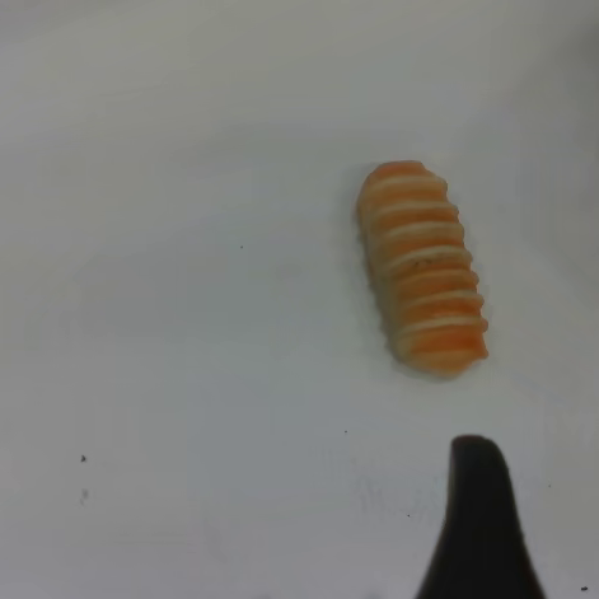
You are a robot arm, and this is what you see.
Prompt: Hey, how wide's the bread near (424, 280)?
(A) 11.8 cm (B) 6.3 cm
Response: B

